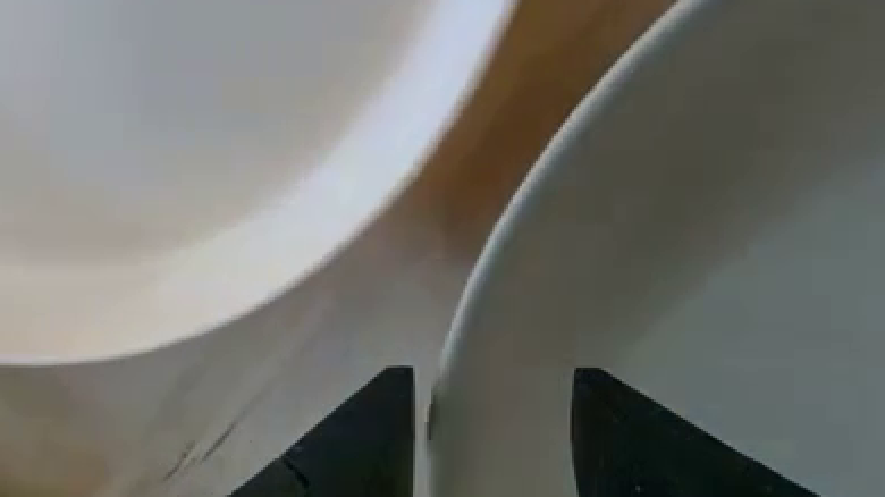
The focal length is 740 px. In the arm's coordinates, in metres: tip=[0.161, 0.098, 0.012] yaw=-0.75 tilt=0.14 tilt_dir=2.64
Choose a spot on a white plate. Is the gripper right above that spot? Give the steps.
White plate: pixel (827, 232)
Going straight down, the gripper lands at: (505, 383)
Gap right in the picture ≈ 0.050 m
Gap up in the picture ≈ 0.022 m
Picture right, in the arm's axes = (cos(yaw), sin(yaw)) = (cos(-0.75), sin(-0.75)) = (0.732, -0.682)
Picture up, in the arm's axes = (-sin(yaw), cos(yaw)) = (0.682, 0.732)
Move = gap right · picture right + gap up · picture up = 0.050 · (0.732, -0.682) + 0.022 · (0.682, 0.732) = (0.052, -0.018) m
Target = tip + move = (0.161, 0.098) + (0.052, -0.018) = (0.213, 0.080) m
Length of the move = √(0.052² + (-0.018)²) = 0.055 m
Lined up (within 0.02 m)? 0.055 ≥ 0.02, so no
